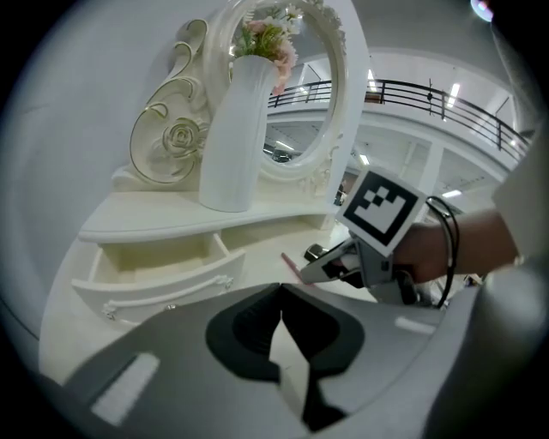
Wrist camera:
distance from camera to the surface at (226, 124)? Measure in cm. 15 centimeters.
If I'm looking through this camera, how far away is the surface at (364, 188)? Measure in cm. 11 centimeters.
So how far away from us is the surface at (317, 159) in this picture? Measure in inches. 18 inches.
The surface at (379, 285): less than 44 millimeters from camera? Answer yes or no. No.
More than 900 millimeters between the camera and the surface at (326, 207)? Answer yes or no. No.
